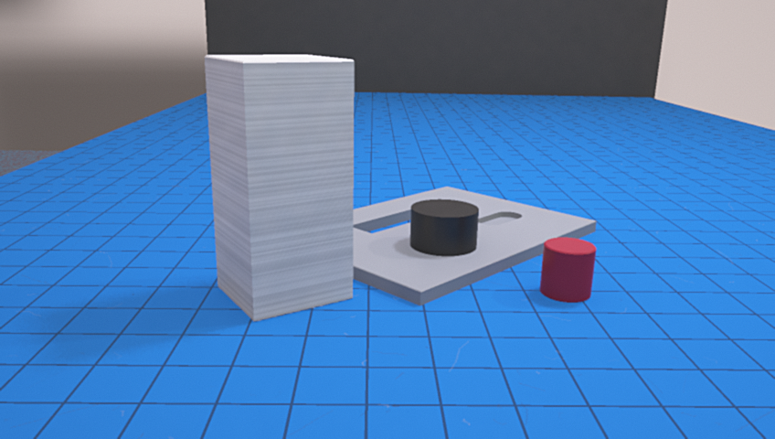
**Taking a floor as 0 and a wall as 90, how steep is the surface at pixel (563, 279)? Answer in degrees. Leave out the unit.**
90

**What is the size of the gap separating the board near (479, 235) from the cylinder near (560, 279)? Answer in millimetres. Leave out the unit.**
34

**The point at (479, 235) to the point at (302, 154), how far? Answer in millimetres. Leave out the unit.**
189

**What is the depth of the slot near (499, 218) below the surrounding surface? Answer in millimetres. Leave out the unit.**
5

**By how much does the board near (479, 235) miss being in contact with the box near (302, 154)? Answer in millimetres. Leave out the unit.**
10

